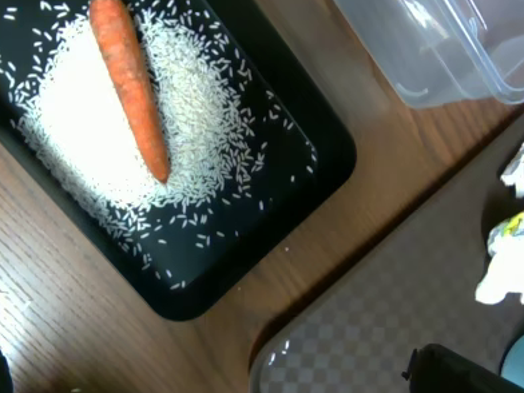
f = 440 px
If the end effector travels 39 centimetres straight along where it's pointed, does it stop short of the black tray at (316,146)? nope
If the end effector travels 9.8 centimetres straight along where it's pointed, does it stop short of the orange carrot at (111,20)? yep
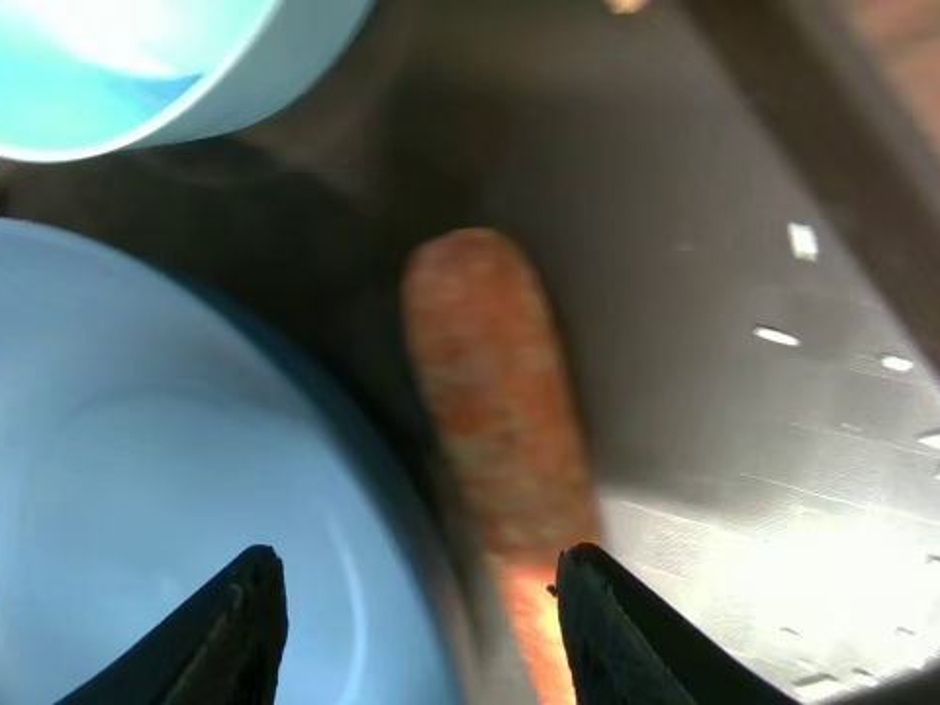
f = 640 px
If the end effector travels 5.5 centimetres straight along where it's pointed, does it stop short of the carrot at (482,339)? nope
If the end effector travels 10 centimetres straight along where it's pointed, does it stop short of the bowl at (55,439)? nope
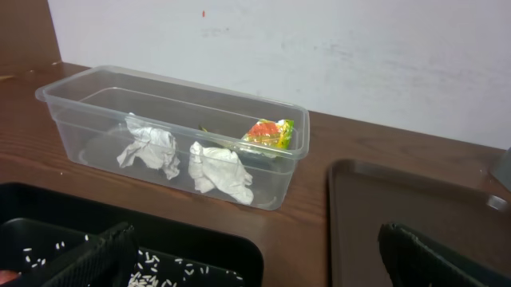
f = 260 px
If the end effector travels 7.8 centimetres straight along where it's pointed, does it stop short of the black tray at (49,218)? yep
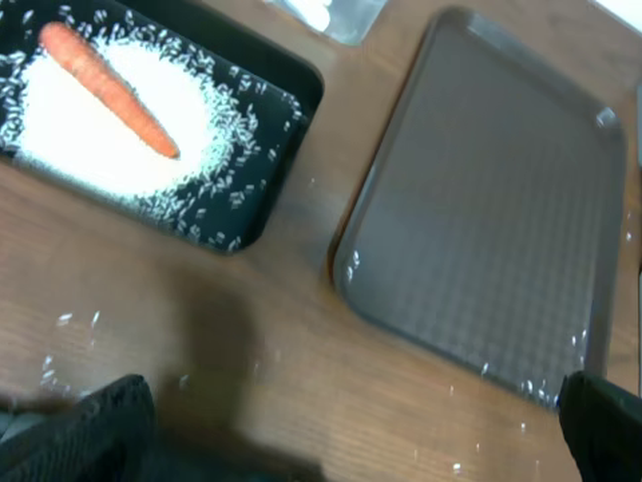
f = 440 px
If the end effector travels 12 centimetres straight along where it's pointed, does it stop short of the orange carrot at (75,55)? yep
